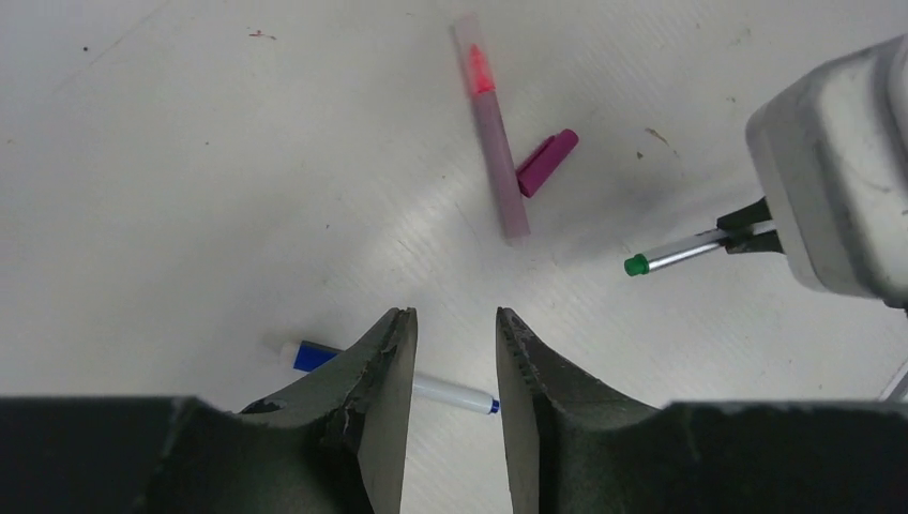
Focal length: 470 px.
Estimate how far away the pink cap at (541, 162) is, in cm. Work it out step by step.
Real size ≈ 4.2 cm
Opposite edges: (519, 188), (569, 130)
Apparent size = √((569 − 519)² + (188 − 130)²) = 77 px
Depth = focal length × real size / apparent size = 470 × 4.2 / 77 = 25.6 cm
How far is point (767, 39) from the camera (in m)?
0.280
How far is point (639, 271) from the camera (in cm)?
22.0
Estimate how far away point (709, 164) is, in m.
0.272
